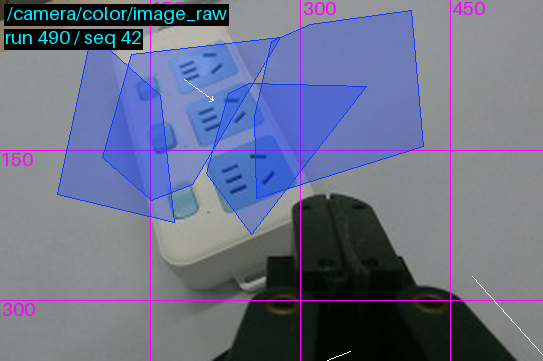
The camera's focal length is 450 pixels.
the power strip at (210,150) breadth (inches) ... 2.7
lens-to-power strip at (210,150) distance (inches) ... 8.4
